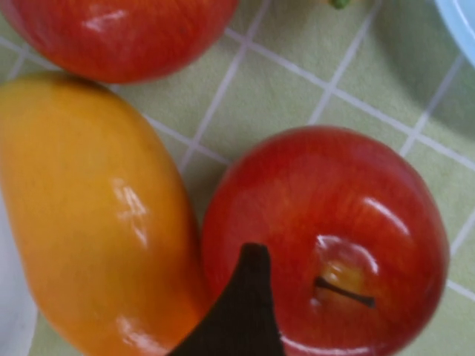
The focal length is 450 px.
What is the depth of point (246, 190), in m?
0.132
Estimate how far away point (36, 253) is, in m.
0.147
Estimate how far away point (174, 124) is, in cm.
19.1
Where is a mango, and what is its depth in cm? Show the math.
Pixel: (97, 215)
Edge pixels: (15, 240), (184, 188)
Size in the image = √((184 − 15)² + (240 − 188)²) = 177 px
Actual size ≈ 5.9 cm
Distance = focal length × actual size / size in the image = 450 × 5.9 / 177 = 15.0 cm
